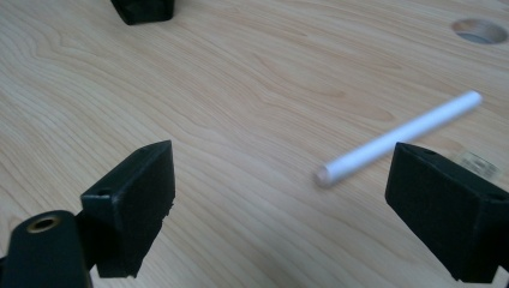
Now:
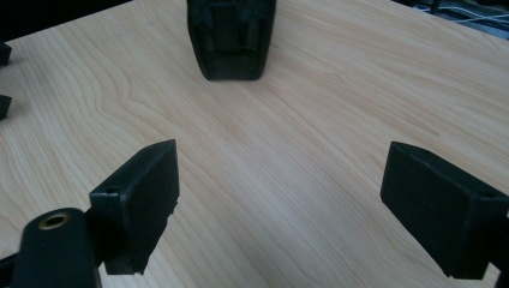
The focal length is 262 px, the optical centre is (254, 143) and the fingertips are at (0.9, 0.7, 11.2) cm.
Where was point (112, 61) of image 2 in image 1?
[42, 23]
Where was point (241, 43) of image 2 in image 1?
out of view
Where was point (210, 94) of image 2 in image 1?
[131, 34]
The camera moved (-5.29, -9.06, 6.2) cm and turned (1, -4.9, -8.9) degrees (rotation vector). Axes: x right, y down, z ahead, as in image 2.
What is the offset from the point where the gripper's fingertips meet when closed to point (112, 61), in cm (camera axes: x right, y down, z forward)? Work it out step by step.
Match in image 1: (42, 23)
Lens distortion: small
With the camera's turn undone = (42, 23) rotated by (-1, 4.9, 8.9) degrees = (97, 8)
Shift in y = 8 - 61 = -53 px
Pixels from centre = 8 - 143 = -135 px
Depth = (focal length · move down - pixels from centre · move ahead) / shift = (262 · (-9.06) - (-135) · 6.2) / (-53) = (-2373.72 - (-837)) / (-53) = -1536.72 / (-53) = 29.0 cm
Right of the camera = (x - centre x) · depth / focal length = (112 - 254) · 29.0 / 262 = -15.7 cm
Down from the camera = (y - centre y) · depth / focal length = (61 - 143) · 29.0 / 262 = -9.1 cm
From the fingertips = (right, down, depth) - fingertips = (-15.7, -9.1, 29.0) - (0.9, 0.7, 11.2) = (-16.6, -9.8, 17.8) cm
Would the fingertips close on that exact spot? no
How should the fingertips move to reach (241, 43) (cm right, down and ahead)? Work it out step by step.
Match in image 1: out of view, so can't triangulate
Depth ≈ 22.2 cm
Right of the camera = (x - centre x) · depth / focal length = (241 - 254) · 22.2 / 262 = -1.1 cm
Down from the camera = (y - centre y) · depth / focal length = (43 - 143) · 22.2 / 262 = -8.5 cm
From the fingertips = (right, down, depth) - fingertips = (-1.1, -8.5, 22.2) - (0.9, 0.7, 11.2) = (-2.0, -9.2, 11.0) cm
Would the fingertips close on that exact spot? no
